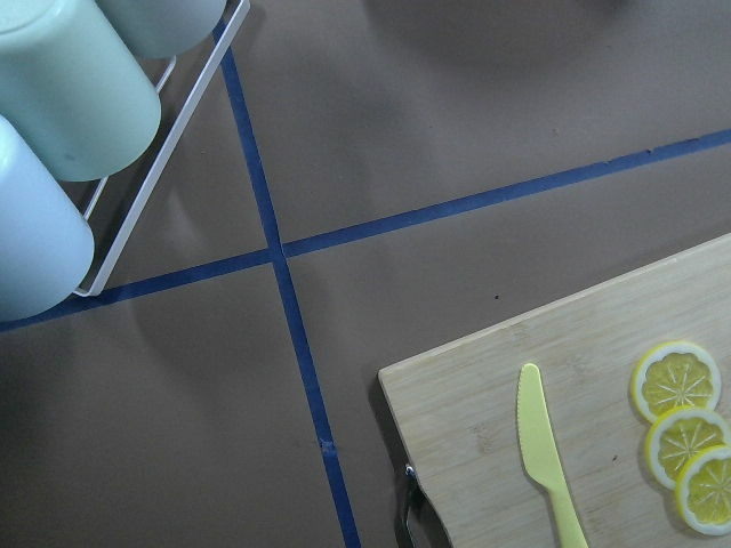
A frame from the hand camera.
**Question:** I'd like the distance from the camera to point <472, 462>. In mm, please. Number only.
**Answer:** 342

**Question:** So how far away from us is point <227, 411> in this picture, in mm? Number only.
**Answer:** 352

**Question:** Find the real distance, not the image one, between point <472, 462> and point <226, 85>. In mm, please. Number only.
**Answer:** 299

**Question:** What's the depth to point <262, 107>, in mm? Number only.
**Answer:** 361

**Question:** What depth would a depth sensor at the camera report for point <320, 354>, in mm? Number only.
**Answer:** 355

